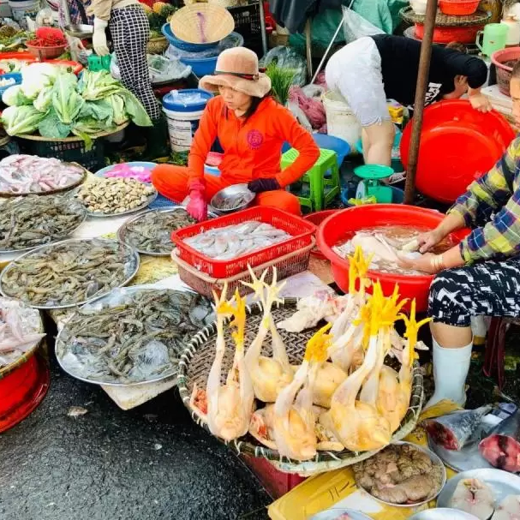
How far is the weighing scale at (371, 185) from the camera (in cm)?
464.1
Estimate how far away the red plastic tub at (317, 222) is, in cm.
423.4
